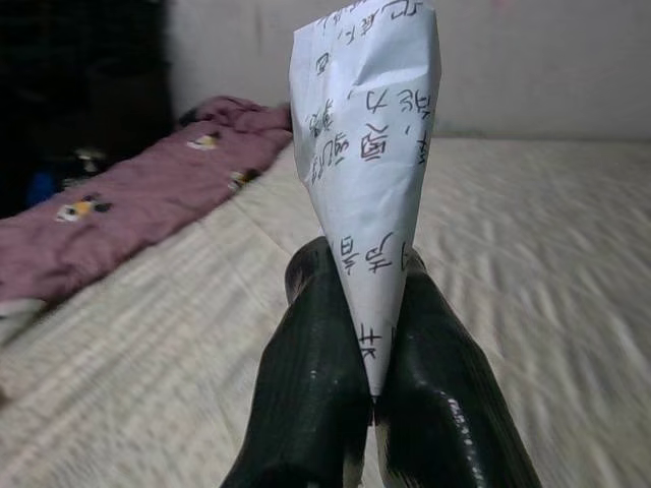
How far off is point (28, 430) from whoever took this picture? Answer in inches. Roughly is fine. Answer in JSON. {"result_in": 16}
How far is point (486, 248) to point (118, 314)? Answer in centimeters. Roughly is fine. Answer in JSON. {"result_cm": 57}
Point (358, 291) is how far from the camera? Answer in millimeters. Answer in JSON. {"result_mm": 62}
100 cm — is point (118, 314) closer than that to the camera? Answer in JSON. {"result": true}
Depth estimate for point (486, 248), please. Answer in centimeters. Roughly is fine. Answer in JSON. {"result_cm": 68}
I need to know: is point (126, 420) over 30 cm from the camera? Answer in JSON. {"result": true}
